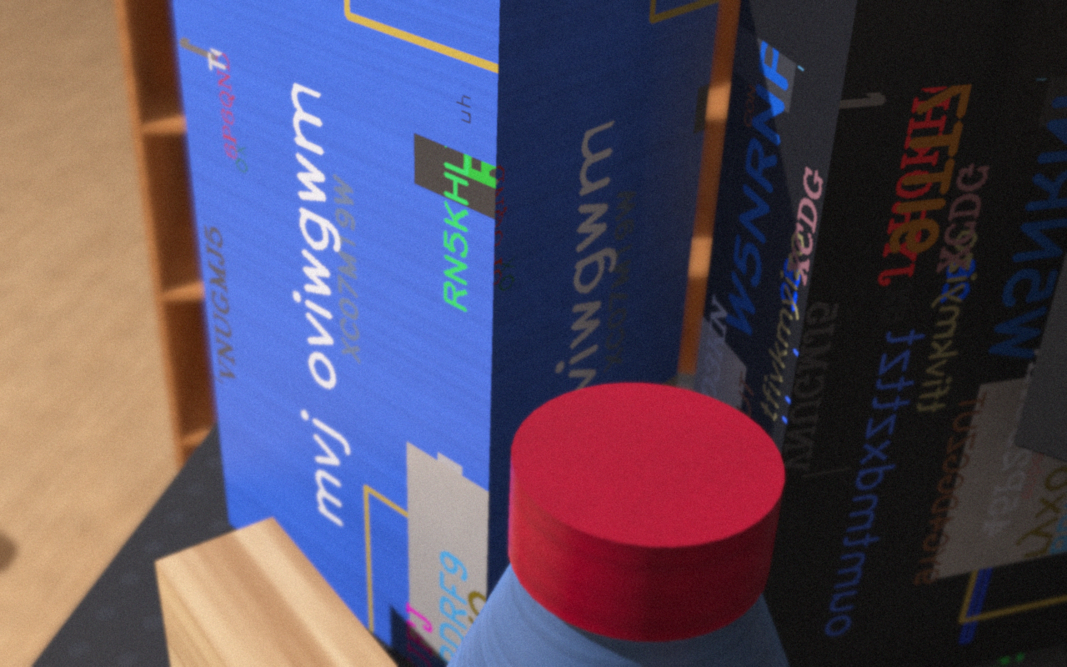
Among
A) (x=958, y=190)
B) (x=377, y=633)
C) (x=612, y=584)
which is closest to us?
(x=612, y=584)

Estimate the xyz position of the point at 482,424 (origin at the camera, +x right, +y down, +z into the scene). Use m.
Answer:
(-0.010, 0.017, 0.241)

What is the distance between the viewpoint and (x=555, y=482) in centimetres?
13.7

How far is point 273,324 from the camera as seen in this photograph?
28.0 cm

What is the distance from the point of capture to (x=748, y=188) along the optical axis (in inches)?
9.46

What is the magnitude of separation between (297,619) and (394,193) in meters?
0.085

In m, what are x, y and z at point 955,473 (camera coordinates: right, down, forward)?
(0.086, 0.028, 0.259)

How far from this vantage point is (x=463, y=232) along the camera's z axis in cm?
22.4

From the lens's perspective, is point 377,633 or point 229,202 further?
point 377,633

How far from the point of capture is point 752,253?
0.242m

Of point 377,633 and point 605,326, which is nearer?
point 605,326

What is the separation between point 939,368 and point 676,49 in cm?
7.8

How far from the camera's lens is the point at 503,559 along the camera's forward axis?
26.1cm

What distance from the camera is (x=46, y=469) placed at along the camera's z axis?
5.970 feet

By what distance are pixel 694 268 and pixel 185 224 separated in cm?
53.4

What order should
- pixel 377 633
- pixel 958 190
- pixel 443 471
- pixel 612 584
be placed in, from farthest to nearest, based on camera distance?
pixel 377 633, pixel 443 471, pixel 958 190, pixel 612 584

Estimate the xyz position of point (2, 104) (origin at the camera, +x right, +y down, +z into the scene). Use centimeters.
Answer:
(-124.5, -53.6, 300.0)

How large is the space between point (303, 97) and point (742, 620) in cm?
14.2

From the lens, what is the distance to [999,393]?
0.251 meters

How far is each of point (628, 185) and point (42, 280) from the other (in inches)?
87.92

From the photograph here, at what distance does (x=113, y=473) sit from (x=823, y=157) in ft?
5.726

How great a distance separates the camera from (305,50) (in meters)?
0.237

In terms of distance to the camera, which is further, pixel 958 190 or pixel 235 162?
pixel 235 162
